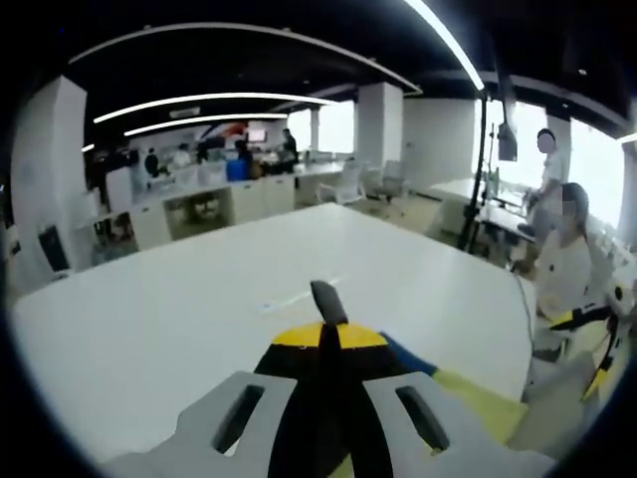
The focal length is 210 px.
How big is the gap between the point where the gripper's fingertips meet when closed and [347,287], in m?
0.45

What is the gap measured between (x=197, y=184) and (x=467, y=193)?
2.92 meters

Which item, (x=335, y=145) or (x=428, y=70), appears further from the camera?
(x=335, y=145)

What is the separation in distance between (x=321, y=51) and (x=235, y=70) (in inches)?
67.18

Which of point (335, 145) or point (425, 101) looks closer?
point (425, 101)

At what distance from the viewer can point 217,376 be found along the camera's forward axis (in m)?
0.28

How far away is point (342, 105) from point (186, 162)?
15.840 feet

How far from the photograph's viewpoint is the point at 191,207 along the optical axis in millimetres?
3084

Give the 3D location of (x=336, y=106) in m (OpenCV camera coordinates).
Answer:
(0.311, -4.006, 5.826)

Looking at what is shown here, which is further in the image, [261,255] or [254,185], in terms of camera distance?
[254,185]

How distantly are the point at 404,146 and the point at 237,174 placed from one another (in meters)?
4.19

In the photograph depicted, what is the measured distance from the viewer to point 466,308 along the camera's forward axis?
17.38 inches

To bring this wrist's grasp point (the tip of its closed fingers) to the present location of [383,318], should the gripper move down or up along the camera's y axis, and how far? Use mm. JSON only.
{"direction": "down", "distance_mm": 144}

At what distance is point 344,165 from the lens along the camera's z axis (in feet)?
7.73

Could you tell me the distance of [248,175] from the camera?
226.0 cm

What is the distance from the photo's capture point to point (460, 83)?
2.94 metres

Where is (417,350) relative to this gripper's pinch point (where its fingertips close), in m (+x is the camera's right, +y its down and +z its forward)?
(0.185, 0.185, 0.226)

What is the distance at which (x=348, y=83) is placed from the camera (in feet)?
13.75

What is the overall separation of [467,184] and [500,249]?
1.39 m

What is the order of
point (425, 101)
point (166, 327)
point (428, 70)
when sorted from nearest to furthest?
1. point (166, 327)
2. point (428, 70)
3. point (425, 101)

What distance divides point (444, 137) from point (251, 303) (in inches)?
198.83

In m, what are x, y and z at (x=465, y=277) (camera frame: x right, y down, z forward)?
(0.448, 0.144, 0.568)

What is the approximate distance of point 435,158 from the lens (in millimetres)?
4247

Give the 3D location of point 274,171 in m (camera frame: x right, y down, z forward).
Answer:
(-0.656, -0.758, 2.495)

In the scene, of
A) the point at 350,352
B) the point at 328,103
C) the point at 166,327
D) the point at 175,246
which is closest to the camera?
the point at 350,352

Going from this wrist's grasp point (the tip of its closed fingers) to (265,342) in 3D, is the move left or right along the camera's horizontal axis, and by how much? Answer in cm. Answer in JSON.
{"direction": "left", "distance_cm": 12.3}

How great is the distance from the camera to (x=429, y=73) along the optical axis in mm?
2877
